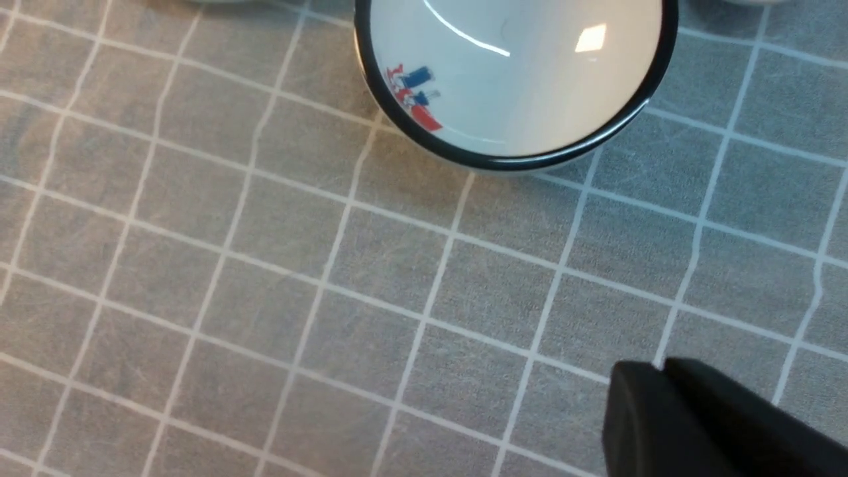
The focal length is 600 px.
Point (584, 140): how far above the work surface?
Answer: 2.0 inches.
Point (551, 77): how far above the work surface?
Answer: 1.1 inches.
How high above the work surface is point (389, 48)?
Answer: 1.7 inches.
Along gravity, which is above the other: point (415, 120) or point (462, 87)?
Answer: Point (415, 120).
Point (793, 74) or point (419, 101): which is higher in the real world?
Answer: Point (419, 101).
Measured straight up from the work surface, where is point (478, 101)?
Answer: 1.2 inches.
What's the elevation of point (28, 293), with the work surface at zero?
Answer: 0.0 inches.
